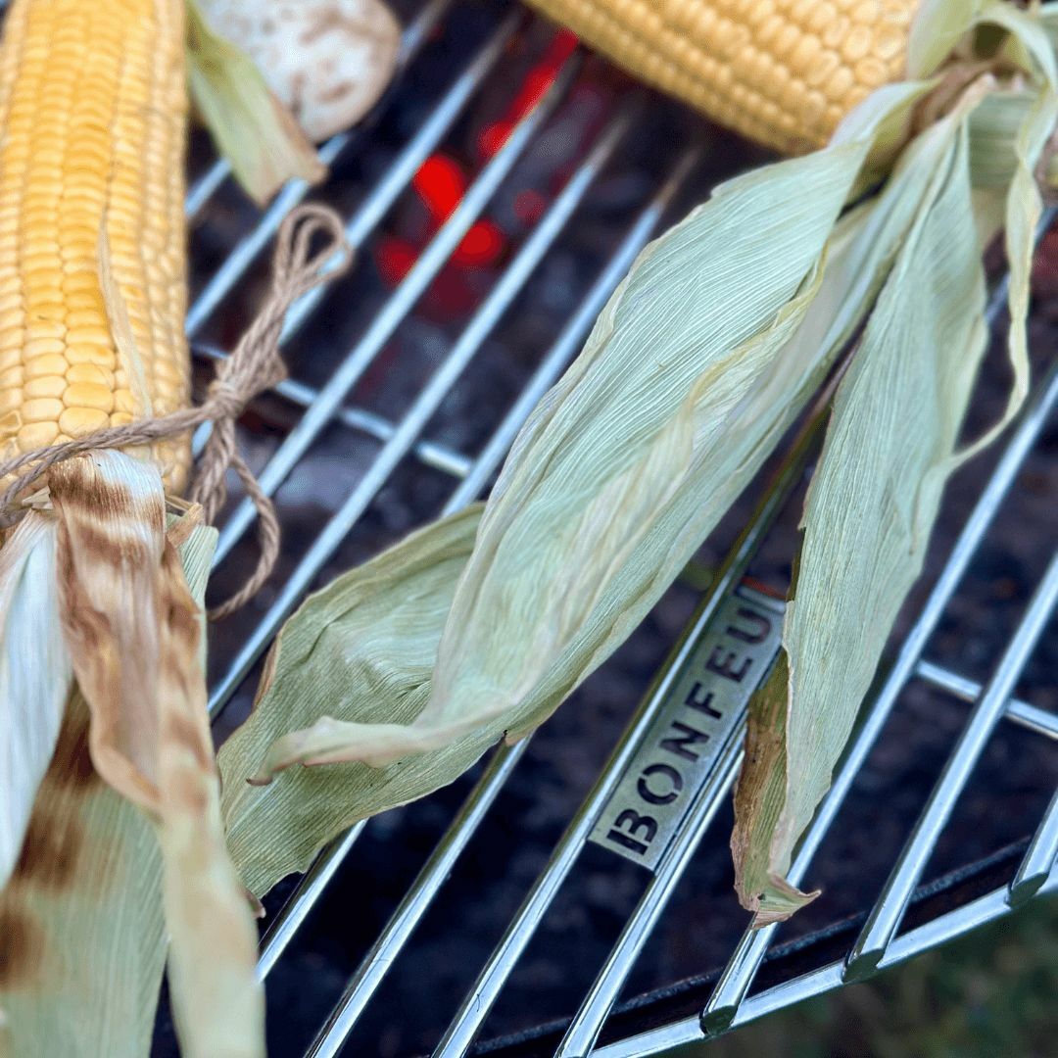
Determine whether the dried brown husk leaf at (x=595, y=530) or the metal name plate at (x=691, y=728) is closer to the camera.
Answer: the dried brown husk leaf
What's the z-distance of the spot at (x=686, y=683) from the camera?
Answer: around 0.418 m
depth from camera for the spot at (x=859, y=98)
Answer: around 0.440 m
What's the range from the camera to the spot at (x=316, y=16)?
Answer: around 0.502 m
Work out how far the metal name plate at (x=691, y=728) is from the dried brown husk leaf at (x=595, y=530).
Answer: around 0.083 m
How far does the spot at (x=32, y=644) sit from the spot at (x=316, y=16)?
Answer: around 0.240 m
